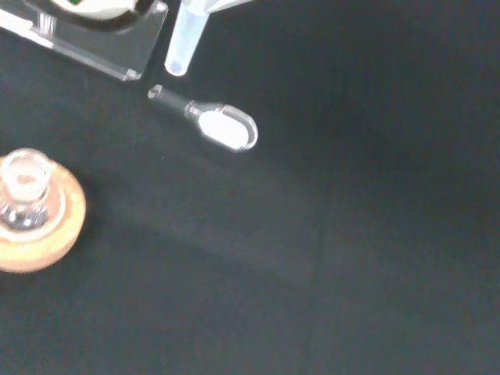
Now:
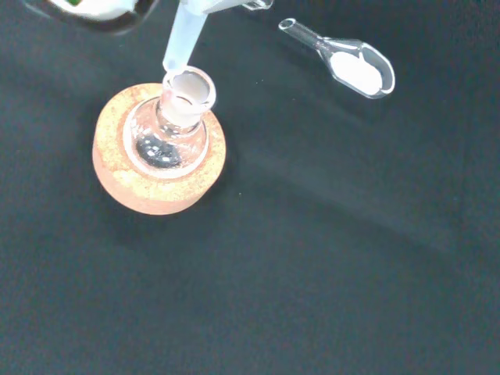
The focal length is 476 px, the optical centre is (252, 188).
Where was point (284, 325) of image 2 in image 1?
[146, 361]
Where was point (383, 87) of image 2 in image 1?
[248, 141]
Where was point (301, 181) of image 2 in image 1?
[168, 230]
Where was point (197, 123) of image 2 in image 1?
[43, 194]
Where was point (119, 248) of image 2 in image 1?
out of view
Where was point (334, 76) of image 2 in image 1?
[202, 135]
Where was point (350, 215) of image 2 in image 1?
[214, 256]
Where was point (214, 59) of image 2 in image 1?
[86, 127]
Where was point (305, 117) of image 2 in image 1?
[174, 172]
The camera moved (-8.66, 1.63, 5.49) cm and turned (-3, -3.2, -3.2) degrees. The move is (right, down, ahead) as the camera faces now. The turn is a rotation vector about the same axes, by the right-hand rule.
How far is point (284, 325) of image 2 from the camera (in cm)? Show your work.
In image 1: (146, 361)
Lens distortion: small
Without the rotation = (146, 361) rotated by (3, 3.2, 3.2) degrees = (167, 326)
Disparity in x = 167 - 284 = -117 px
Pixels from centre = 167 - 252 = -85 px
Depth = (focal length * move right - pixels from centre * move ahead) / disparity = (476 * (-8.66) - (-85) * 5.49) / (-117) = (-4122.16 - (-466.65)) / (-117) = -3655.51 / (-117) = 31.2 cm
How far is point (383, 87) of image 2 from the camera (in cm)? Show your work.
In image 1: (248, 141)
Lens distortion: small
Without the rotation = (248, 141) rotated by (3, 3.2, 3.2) degrees = (278, 116)
Disparity in x = 278 - 383 = -105 px
Pixels from centre = 278 - 252 = 26 px
Depth = (focal length * move right - pixels from centre * move ahead) / disparity = (476 * (-8.66) - 26 * 5.49) / (-105) = (-4122.16 - 142.74) / (-105) = -4264.9 / (-105) = 40.6 cm
